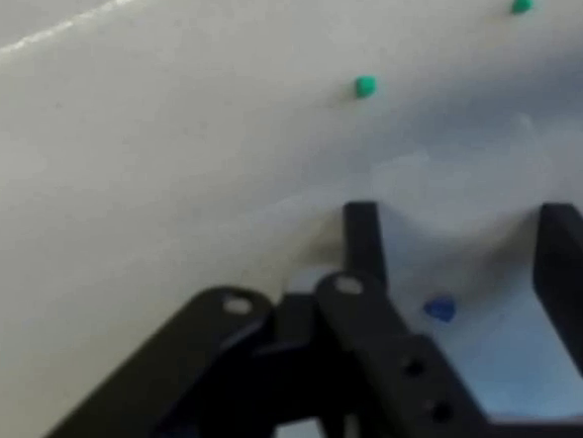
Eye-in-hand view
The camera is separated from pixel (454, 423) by 86 millimetres.
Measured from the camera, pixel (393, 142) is 161 millimetres away.
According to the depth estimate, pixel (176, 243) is 176 millimetres from the camera.
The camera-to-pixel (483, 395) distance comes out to 197 millimetres.
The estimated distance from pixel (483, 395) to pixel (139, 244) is 98 millimetres.
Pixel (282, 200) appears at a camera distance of 169 millimetres.
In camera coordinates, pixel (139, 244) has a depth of 176 millimetres.
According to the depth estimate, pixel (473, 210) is 169 millimetres from the camera.
